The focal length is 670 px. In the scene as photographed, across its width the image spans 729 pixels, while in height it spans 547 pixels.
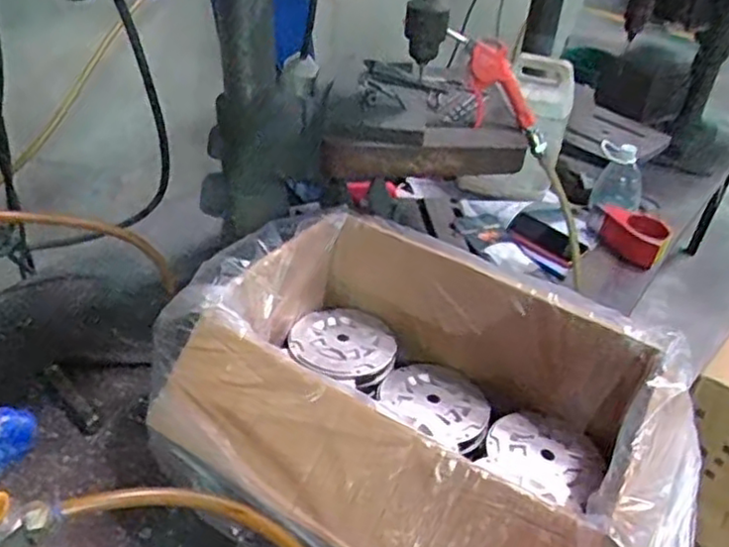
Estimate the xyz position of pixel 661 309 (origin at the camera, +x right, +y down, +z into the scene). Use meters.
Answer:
(0.887, 0.108, 2.001)

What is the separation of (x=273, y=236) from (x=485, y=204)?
507mm

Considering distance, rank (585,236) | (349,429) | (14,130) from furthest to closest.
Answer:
1. (585,236)
2. (14,130)
3. (349,429)

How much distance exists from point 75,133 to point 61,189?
0.13m

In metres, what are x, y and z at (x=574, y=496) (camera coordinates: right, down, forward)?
(0.225, 0.239, 0.715)

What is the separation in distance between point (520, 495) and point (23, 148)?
983 mm

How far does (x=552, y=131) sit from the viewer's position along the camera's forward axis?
1.14 metres

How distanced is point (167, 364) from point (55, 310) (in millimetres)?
389

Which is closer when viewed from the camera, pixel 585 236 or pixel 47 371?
pixel 47 371

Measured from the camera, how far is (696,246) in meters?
2.12

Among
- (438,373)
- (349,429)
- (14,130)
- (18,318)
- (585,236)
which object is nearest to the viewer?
(349,429)

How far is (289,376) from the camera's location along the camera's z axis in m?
0.64

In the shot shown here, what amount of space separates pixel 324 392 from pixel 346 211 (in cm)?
31.6

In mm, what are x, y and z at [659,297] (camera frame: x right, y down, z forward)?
(875, 72, 1987)

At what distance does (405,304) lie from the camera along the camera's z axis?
34.88 inches

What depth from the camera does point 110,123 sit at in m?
1.26

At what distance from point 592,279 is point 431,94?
17.90 inches

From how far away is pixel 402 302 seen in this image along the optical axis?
2.912 feet

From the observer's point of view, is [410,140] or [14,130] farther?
[14,130]

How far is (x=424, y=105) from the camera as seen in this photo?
88.2 centimetres

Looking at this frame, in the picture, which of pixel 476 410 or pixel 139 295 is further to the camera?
pixel 139 295

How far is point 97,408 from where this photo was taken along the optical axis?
0.86 meters

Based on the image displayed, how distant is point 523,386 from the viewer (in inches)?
32.60
